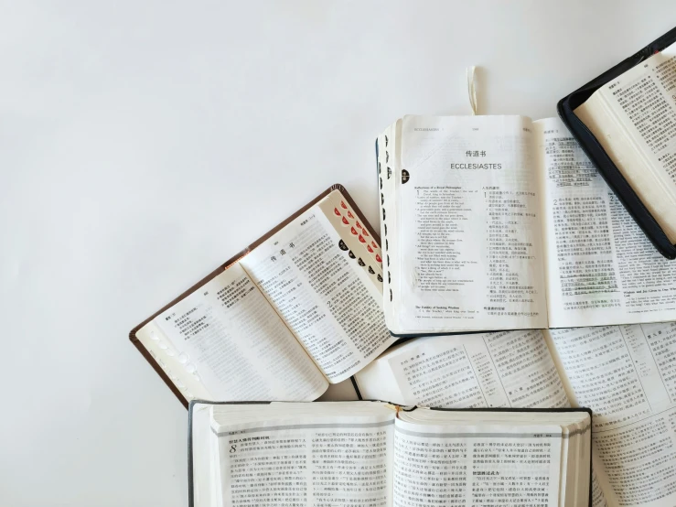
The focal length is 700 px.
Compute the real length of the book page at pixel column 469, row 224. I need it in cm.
20.2 centimeters
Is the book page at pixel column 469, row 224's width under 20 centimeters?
Yes
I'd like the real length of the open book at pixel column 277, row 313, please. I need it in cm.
24.7 centimeters
